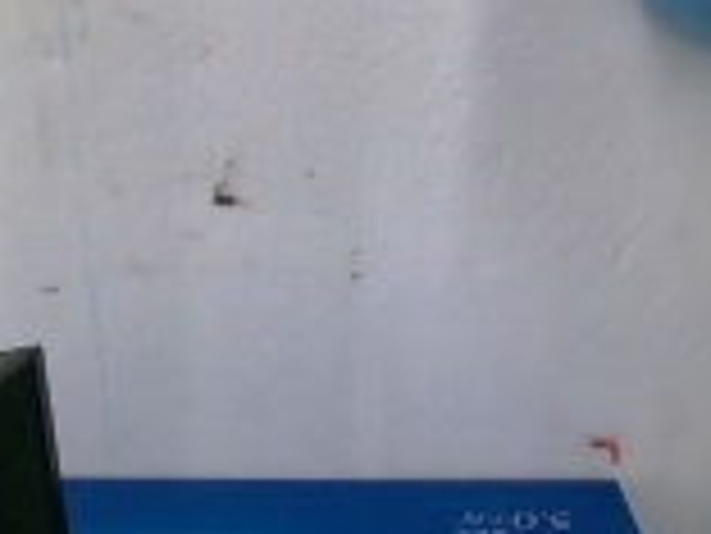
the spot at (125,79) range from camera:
0.282 metres
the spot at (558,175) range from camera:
0.281 metres
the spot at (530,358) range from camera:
0.293 metres
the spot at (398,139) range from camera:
0.282 metres
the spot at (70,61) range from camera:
0.282 metres
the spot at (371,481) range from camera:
0.301 metres
